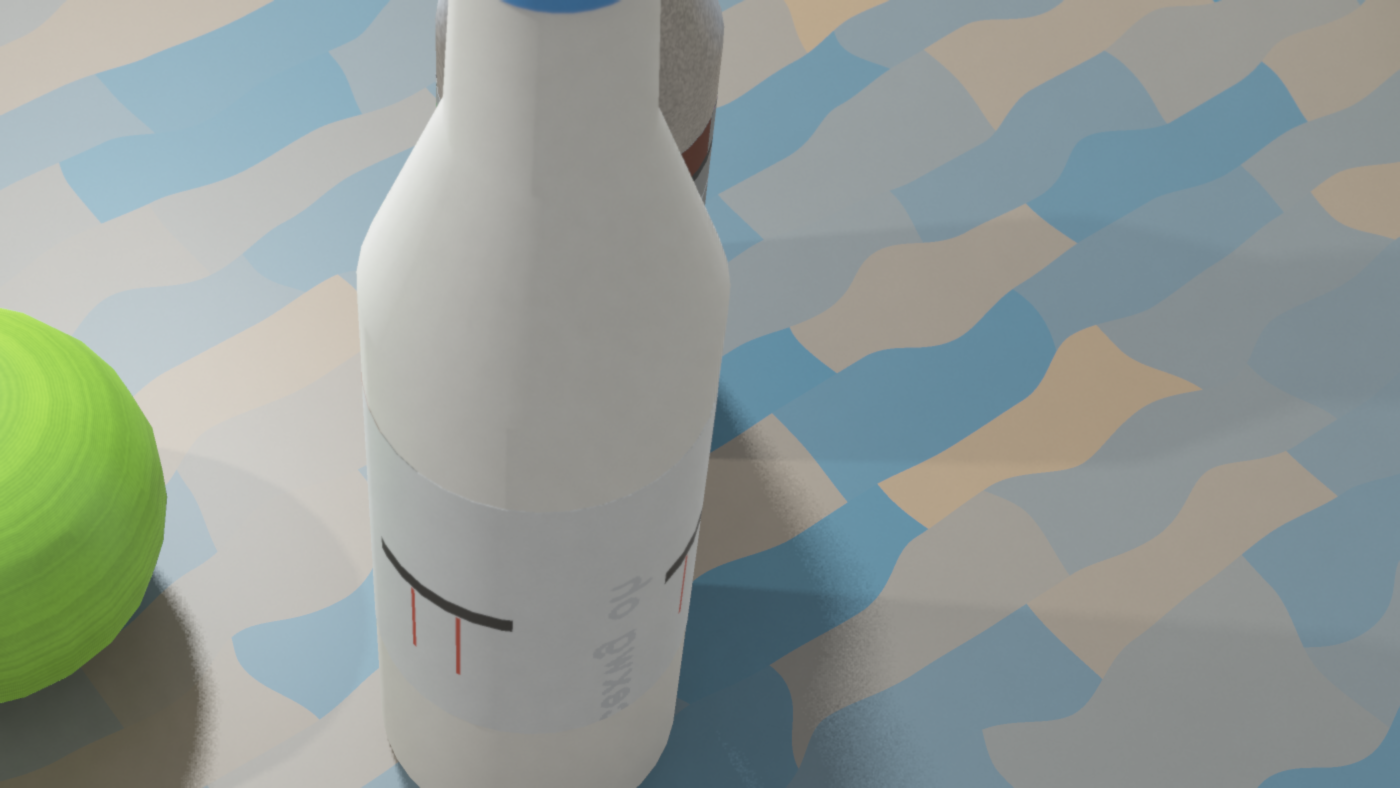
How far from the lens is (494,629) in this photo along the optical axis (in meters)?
0.44

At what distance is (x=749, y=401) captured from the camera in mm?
569

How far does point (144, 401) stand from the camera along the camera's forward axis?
1.828ft

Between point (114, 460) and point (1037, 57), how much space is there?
0.27 meters

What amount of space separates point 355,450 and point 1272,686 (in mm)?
202

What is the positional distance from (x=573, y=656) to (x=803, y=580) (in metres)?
0.10

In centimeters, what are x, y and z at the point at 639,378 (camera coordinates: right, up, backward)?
(-0.9, 0.2, -39.3)

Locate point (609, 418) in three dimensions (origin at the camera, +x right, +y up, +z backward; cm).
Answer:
(-1.4, -0.4, -39.4)

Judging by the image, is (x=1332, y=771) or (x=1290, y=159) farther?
(x=1290, y=159)

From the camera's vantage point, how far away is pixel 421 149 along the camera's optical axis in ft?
1.26

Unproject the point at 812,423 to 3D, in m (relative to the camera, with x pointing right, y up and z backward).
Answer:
(0.025, -0.007, -0.567)

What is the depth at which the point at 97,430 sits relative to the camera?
0.48 m

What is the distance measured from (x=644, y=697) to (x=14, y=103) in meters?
0.23

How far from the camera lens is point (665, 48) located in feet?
1.54

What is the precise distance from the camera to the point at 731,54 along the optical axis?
63.0 cm

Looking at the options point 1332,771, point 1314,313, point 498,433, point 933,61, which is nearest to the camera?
point 498,433

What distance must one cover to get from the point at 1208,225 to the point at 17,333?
28.2 cm

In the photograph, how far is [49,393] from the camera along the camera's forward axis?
0.47 m

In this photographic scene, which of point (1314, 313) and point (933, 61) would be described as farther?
point (933, 61)

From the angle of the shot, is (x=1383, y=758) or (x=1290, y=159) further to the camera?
(x=1290, y=159)

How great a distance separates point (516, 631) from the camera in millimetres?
442

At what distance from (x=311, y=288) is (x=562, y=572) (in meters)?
0.17

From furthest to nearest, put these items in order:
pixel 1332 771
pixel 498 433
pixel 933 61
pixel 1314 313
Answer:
pixel 933 61 → pixel 1314 313 → pixel 1332 771 → pixel 498 433
